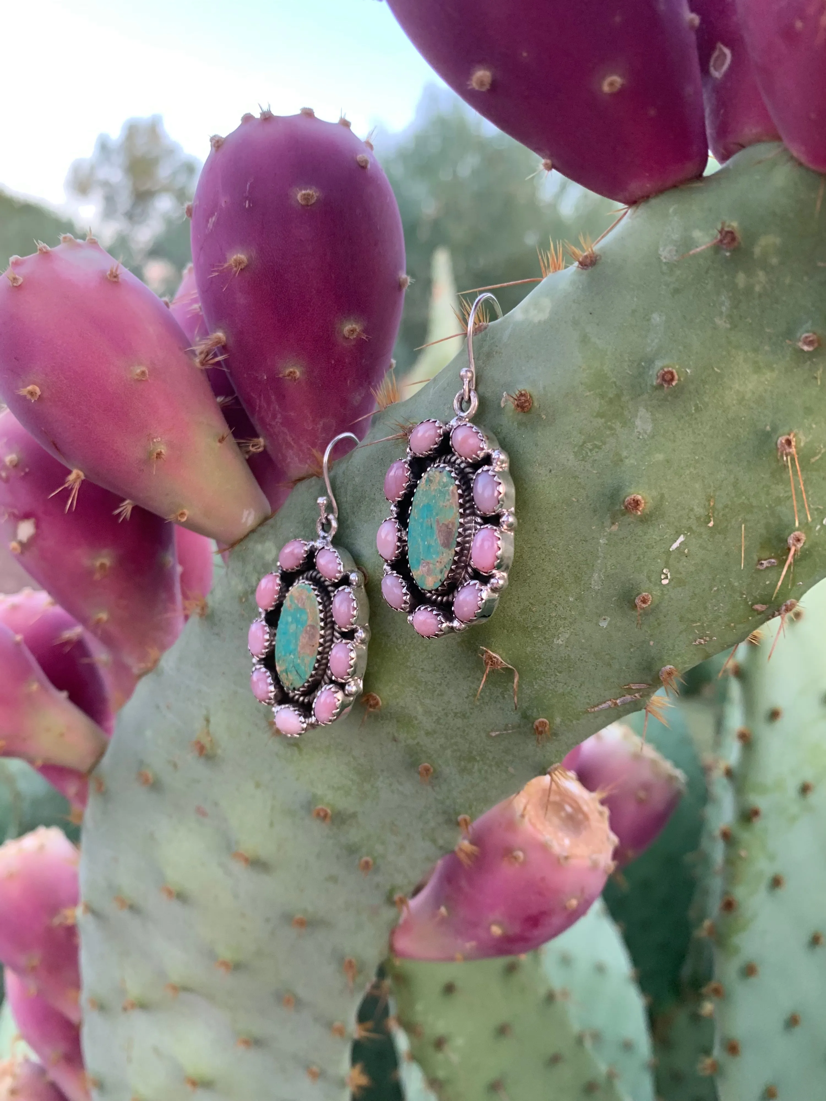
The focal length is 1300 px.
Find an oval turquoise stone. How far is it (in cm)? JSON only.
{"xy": [433, 528], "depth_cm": 18.6}
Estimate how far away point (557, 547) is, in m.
0.185
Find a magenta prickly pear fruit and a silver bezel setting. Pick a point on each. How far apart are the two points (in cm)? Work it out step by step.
Magenta prickly pear fruit: pixel (301, 278), depth ~ 20.4 cm
Silver bezel setting: pixel (466, 528), depth ~ 18.3 cm
Difference in the image plane ~ 4.7 cm
Depth difference = 20.4 - 18.3 = 2.1 cm
Straight-line distance = sqrt(difference in the image plane**2 + depth difference**2) = sqrt(4.7**2 + 2.1**2) = 5.1 cm
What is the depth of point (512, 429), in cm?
18.6
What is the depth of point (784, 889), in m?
0.259
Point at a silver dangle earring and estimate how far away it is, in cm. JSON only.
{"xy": [448, 515], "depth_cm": 18.4}
